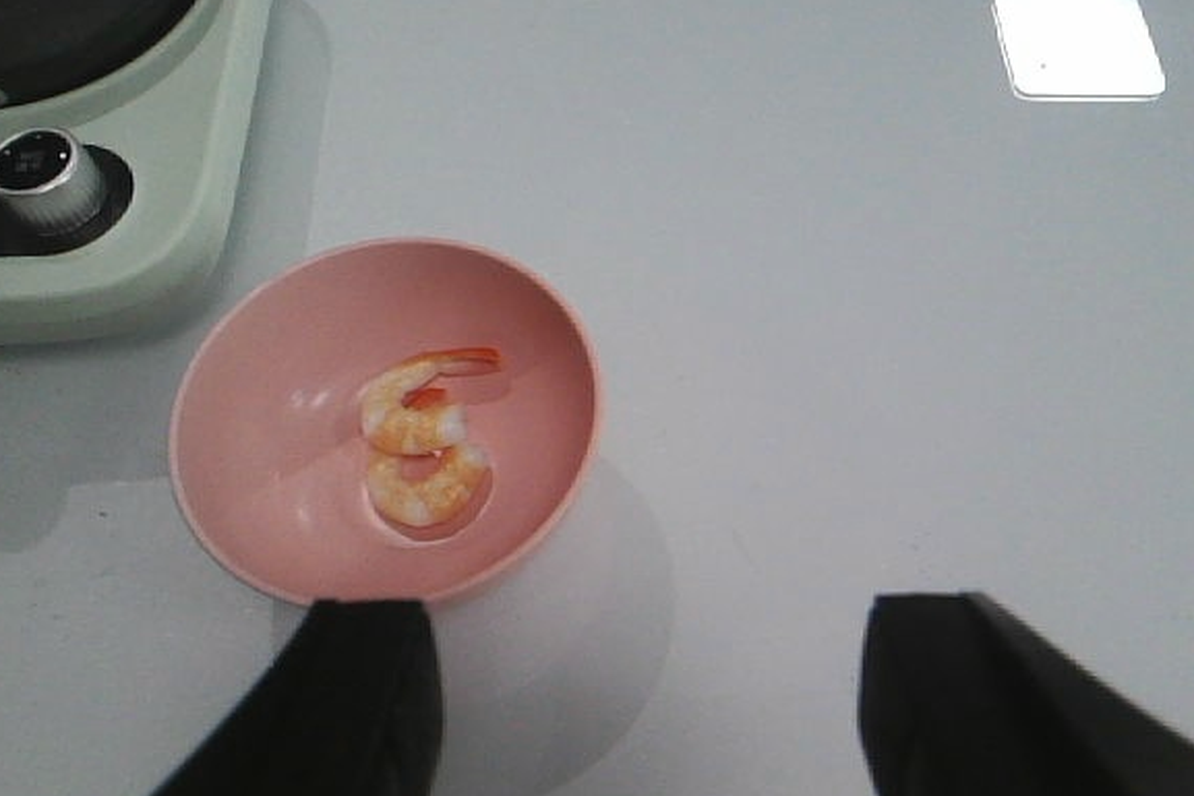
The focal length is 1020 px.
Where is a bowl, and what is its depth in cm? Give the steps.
Position in the image: (267, 447)
Edges: (172, 423), (598, 416)
Size in the image = √((598 - 172)² + (423 - 416)²) = 426 px
True size ≈ 13.2 cm
Distance = focal length × true size / size in the image = 1020 × 13.2 / 426 = 31.6 cm
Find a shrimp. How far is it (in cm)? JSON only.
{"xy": [410, 420], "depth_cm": 35.6}
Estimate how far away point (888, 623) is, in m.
0.113
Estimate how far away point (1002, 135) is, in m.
0.457
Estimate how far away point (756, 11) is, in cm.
49.9
